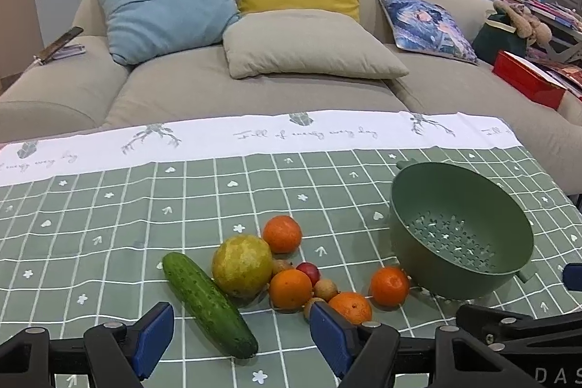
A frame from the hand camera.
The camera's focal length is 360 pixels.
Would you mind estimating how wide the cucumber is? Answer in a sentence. It measures about 3.8cm.
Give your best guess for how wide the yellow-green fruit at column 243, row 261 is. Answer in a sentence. That'd be about 6.1cm.
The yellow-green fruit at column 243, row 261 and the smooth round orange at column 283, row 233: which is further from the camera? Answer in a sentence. The farther one is the smooth round orange.
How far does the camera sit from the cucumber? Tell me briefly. Approximately 33.0cm.
